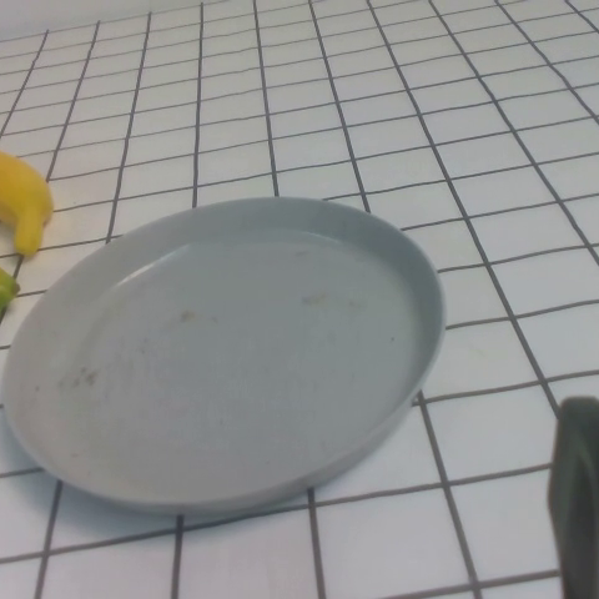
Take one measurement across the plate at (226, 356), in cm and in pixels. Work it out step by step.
Physical size ~ 18.6 cm
Edge pixels: (11, 426), (439, 289)
Size in pixels = sqrt((439 - 11)**2 + (426 - 289)**2) = 449 px
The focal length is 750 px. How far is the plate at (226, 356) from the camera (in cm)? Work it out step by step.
Depth = focal length * physical size / size in pixels = 750 * 18.6 / 449 = 31.1 cm
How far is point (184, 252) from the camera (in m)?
0.40
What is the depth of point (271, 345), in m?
0.34
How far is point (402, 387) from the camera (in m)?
0.31
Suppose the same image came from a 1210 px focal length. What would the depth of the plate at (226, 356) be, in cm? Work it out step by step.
Depth = focal length * physical size / size in pixels = 1210 * 18.6 / 449 = 50.1 cm
